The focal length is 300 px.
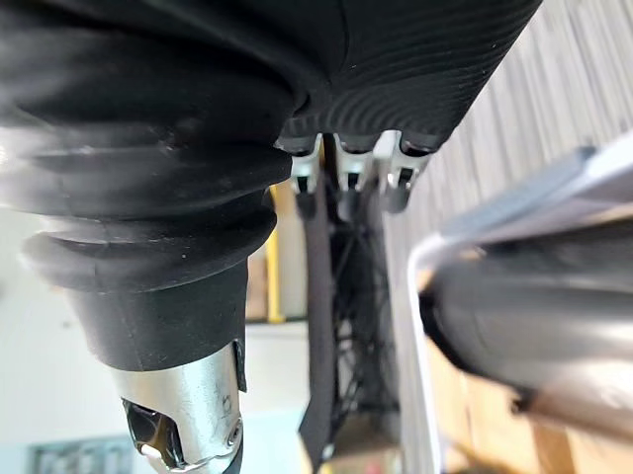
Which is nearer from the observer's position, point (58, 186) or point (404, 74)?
point (58, 186)

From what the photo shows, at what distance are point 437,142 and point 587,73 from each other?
869mm

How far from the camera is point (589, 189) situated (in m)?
0.210

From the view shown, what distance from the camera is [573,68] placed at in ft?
2.247

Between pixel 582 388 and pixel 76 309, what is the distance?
30.4 centimetres

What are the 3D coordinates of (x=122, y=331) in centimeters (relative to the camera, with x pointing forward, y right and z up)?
(6.3, -4.0, -1.7)

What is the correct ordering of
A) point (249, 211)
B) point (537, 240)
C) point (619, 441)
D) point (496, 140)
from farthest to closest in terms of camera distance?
1. point (496, 140)
2. point (537, 240)
3. point (619, 441)
4. point (249, 211)

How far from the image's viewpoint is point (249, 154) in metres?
0.059

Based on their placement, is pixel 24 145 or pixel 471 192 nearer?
pixel 24 145

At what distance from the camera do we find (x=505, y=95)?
868mm

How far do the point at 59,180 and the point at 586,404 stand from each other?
0.315 m

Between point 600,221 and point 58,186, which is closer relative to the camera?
point 58,186

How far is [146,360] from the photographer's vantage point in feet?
0.220

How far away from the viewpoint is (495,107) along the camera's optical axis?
35.65 inches

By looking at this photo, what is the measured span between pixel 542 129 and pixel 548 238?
0.711 m

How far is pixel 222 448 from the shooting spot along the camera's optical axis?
0.275 feet

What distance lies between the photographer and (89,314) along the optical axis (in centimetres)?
6.1

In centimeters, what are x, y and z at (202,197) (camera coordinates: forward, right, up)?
(5.4, -2.0, 0.9)

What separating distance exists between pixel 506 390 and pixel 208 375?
310mm

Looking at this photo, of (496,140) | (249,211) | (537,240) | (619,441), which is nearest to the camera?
(249,211)

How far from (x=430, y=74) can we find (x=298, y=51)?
3.4 centimetres

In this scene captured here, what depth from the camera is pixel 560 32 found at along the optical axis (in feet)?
2.320

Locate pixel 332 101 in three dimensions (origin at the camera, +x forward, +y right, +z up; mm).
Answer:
(76, 5, 38)
